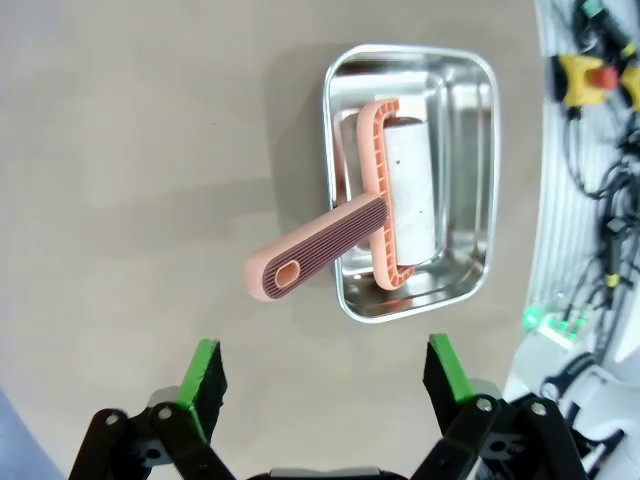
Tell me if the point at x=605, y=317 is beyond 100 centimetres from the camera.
No
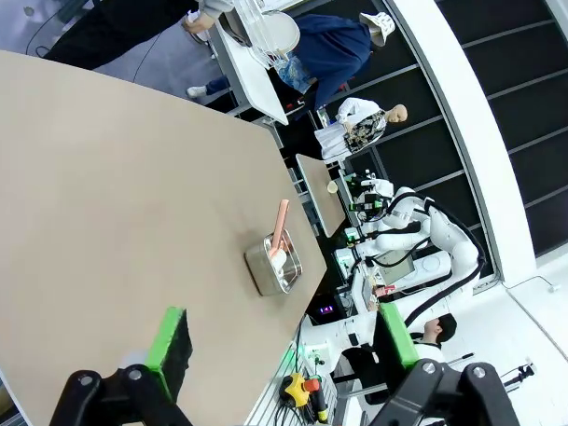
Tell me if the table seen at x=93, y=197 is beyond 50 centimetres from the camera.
No
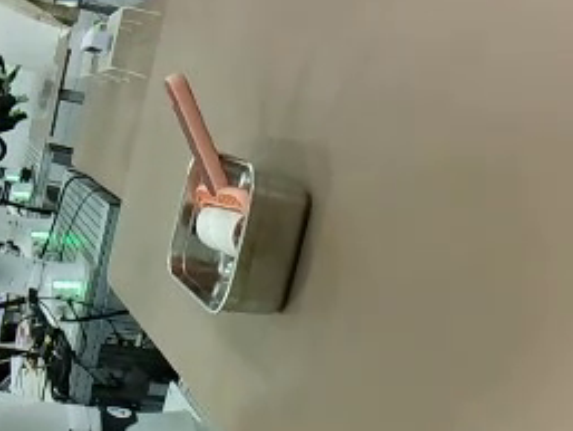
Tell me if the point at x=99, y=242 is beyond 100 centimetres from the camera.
Yes
